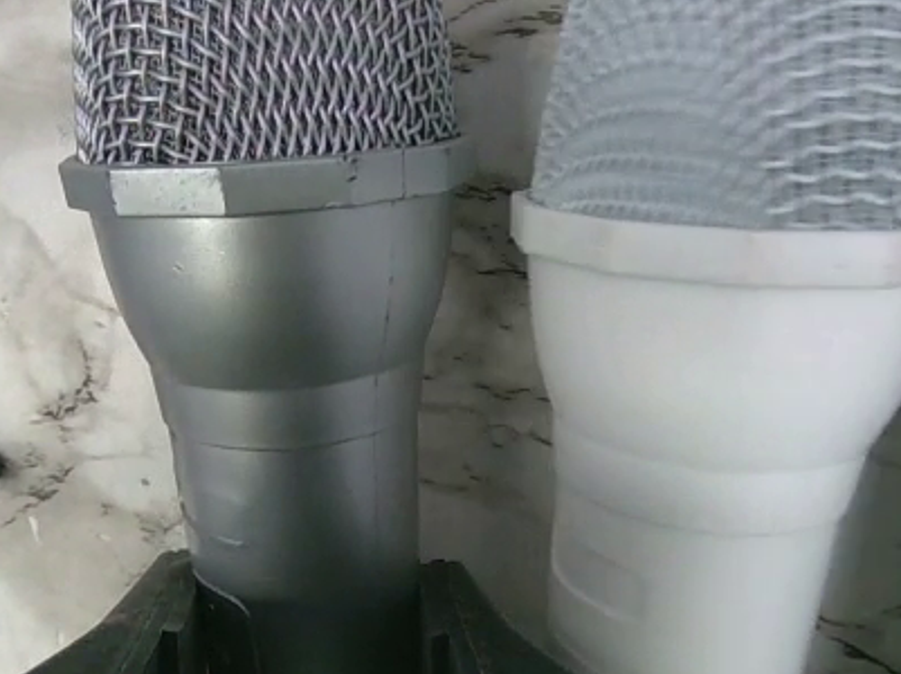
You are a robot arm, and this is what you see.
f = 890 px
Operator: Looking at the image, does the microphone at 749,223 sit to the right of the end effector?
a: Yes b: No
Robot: a: Yes
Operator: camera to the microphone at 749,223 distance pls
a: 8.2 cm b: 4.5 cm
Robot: a: 8.2 cm
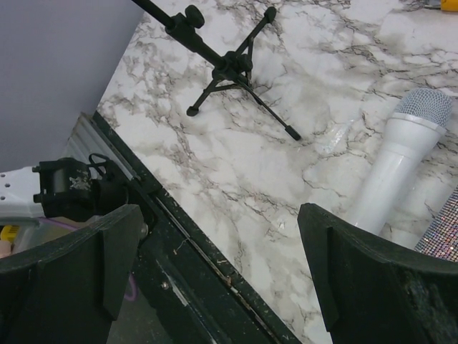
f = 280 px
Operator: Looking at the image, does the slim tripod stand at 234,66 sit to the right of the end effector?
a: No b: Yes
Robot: b: Yes
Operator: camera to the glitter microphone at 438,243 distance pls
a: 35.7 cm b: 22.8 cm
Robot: b: 22.8 cm
